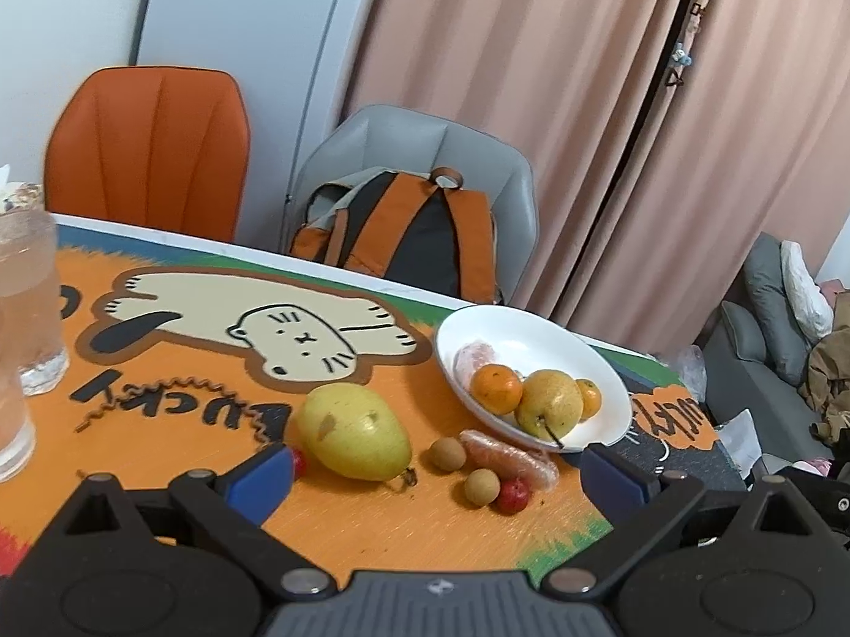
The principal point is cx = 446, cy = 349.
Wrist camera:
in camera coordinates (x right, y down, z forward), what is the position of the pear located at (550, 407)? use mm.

(87, 53, 341)

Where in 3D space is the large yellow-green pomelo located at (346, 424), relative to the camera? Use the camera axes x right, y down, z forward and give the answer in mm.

(-57, 52, 274)

